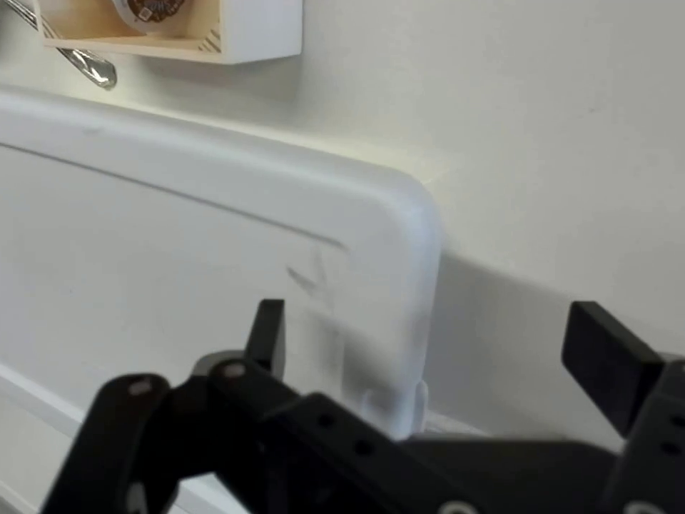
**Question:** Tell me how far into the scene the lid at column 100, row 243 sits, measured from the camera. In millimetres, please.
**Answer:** 232 millimetres

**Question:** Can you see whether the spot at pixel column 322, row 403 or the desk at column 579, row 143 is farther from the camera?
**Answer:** The desk at column 579, row 143

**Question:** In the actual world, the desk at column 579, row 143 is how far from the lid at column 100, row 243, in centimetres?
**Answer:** 21.8 centimetres

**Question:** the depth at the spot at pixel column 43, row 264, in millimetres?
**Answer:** 260 millimetres

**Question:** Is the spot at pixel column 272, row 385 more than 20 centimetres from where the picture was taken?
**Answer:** No

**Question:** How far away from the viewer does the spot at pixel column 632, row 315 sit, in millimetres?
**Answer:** 253 millimetres

